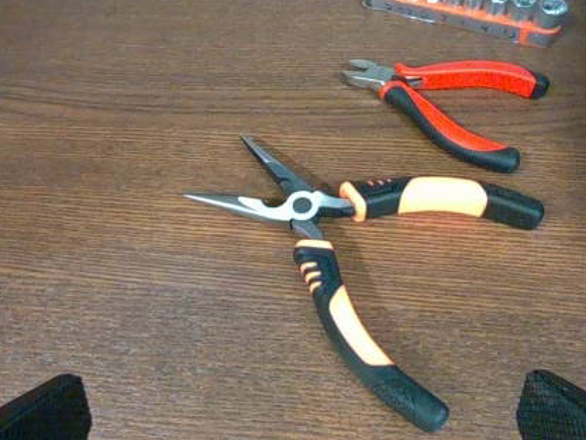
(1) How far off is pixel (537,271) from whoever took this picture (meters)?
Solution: 0.200m
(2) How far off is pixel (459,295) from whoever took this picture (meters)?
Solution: 0.198m
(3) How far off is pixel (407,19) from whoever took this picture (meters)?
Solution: 0.296m
